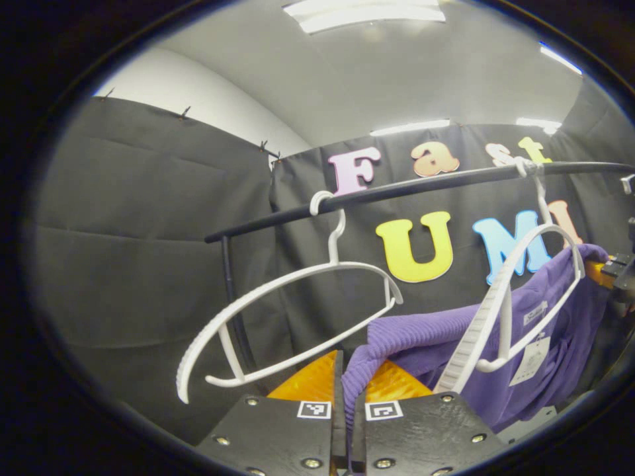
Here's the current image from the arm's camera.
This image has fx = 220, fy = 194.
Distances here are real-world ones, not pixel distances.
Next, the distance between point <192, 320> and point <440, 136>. 170.7 cm.
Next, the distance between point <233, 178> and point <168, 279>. 75.8 cm.
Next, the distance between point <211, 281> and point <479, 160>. 155.9 cm.
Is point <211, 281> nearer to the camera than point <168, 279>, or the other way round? Point <168, 279>.
